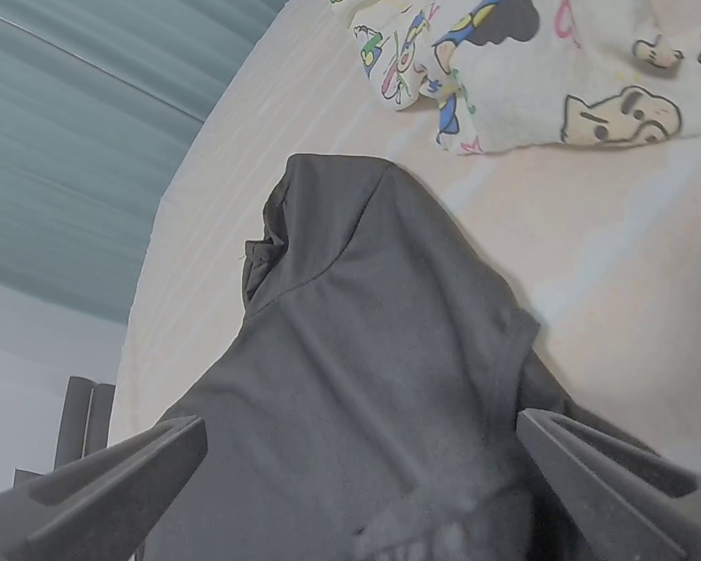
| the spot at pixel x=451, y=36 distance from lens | 131 mm |
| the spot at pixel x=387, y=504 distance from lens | 141 mm |
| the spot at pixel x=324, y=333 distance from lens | 214 mm |
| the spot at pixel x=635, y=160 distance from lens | 111 mm |
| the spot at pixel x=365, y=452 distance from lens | 163 mm |
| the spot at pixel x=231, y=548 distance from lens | 214 mm |
